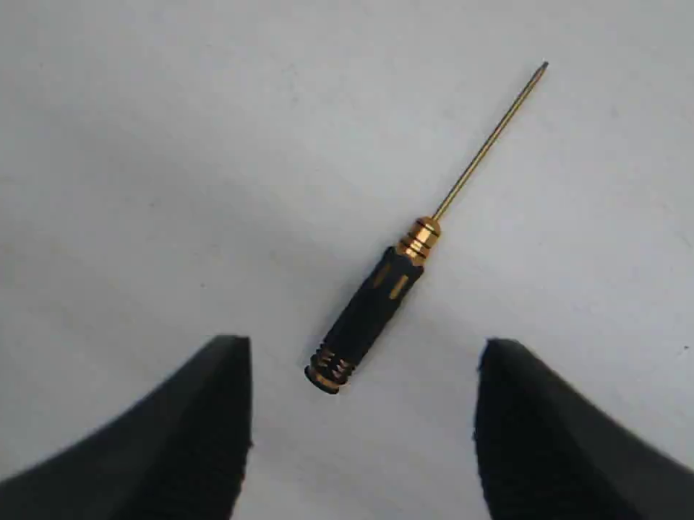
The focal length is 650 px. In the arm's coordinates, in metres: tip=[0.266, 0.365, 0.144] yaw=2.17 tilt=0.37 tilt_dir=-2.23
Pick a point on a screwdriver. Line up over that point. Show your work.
Screwdriver: at (372, 310)
Where the gripper would land: (398, 298)
Gap right in the picture ≈ -0.011 m
Gap up in the picture ≈ -0.006 m
Picture right, in the arm's axes = (cos(yaw), sin(yaw)) = (cos(2.17), sin(2.17)) = (-0.564, 0.826)
Picture up, in the arm's axes = (-sin(yaw), cos(yaw)) = (-0.826, -0.564)
Move = gap right × picture right + gap up × picture up = -0.011 × (-0.564, 0.826) + (-0.006) × (-0.826, -0.564) = (0.011, -0.006) m
Target = tip + move = (0.266, 0.365) + (0.011, -0.006) = (0.277, 0.359) m
Length of the move = √(0.011² + (-0.006)²) = 0.013 m
Already lined up (within 0.02 m)? 0.013 < 0.02, so yes
